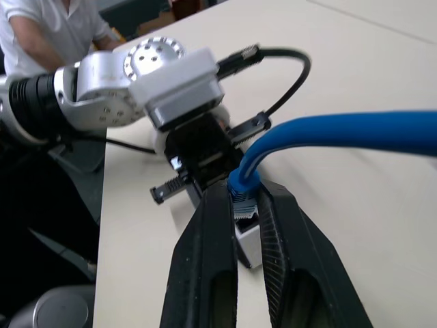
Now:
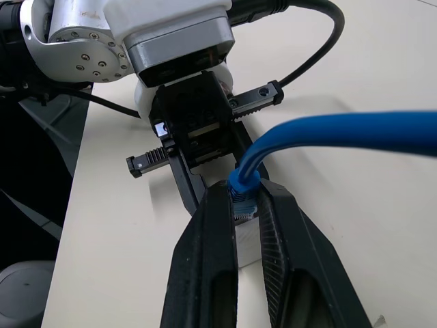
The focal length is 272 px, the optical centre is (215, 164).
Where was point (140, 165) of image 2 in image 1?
[161, 194]
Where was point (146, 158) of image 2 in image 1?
[165, 187]
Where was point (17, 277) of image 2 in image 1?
[55, 302]
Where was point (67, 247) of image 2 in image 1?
[106, 268]
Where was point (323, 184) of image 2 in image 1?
[315, 198]
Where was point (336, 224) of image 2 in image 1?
[329, 230]
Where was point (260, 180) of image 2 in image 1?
on the gripper
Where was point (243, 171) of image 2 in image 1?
on the gripper
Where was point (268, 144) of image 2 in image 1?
on the gripper
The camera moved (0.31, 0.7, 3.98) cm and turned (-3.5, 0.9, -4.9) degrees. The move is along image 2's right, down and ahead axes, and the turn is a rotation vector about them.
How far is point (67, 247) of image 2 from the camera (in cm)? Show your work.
Same point in image 1: (106, 268)
Lens distortion: small
Corrected for the turn = (106, 268) rotated by (3.5, -0.9, 4.9) degrees = (96, 240)
Shift in x = 96 - 67 = 29 px
Pixels from centre = 96 - 215 = -119 px
Depth = (focal length × move right - pixels from centre × move ahead) / shift = (272 × 0.31 - (-119) × 3.98) / 29 = (84.32 - (-473.62)) / 29 = 557.94 / 29 = 19.2 cm
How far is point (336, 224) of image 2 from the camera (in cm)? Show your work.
Same point in image 1: (329, 230)
Lens distortion: small
Corrected for the turn = (329, 230) rotated by (3.5, -0.9, 4.9) degrees = (317, 221)
Shift in x = 317 - 336 = -19 px
Pixels from centre = 317 - 215 = 102 px
Depth = (focal length × move right - pixels from centre × move ahead) / shift = (272 × 0.31 - 102 × 3.98) / (-19) = (84.32 - 405.96) / (-19) = -321.64 / (-19) = 16.9 cm
